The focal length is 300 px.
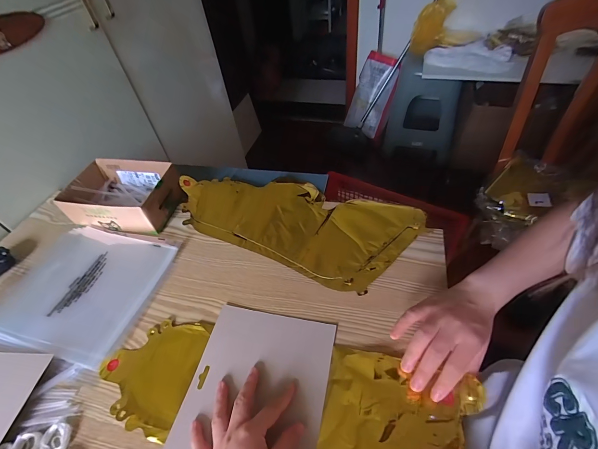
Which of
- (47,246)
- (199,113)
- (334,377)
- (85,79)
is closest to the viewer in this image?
(334,377)

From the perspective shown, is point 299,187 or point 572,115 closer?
point 299,187

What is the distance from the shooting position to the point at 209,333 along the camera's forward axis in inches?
16.48

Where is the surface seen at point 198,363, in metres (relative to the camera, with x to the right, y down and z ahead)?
(-0.131, 0.182, 0.395)

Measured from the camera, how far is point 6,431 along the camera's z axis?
35.9cm

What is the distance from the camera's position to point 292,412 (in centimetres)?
33.6

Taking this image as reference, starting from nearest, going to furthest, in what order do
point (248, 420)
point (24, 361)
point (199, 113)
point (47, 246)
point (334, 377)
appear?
point (248, 420) → point (334, 377) → point (24, 361) → point (47, 246) → point (199, 113)

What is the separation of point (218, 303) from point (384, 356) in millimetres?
241

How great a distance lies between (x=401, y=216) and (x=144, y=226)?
0.456 m

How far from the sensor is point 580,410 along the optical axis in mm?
245

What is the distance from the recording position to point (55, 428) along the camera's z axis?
1.157 ft

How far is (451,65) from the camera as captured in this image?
1.669 meters

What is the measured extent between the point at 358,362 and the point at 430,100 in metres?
1.958

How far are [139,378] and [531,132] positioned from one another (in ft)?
6.952

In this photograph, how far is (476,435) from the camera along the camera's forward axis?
369mm

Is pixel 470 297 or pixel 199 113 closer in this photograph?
pixel 470 297

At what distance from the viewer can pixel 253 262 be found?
0.492 meters

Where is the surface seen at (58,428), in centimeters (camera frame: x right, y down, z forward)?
(-27.9, 23.7, 35.2)

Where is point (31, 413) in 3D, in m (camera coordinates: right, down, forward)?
(-0.327, 0.231, 0.370)

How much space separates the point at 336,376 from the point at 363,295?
0.385 ft

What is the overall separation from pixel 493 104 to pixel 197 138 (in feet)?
5.163

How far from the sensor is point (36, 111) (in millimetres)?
688

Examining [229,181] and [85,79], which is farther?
[85,79]
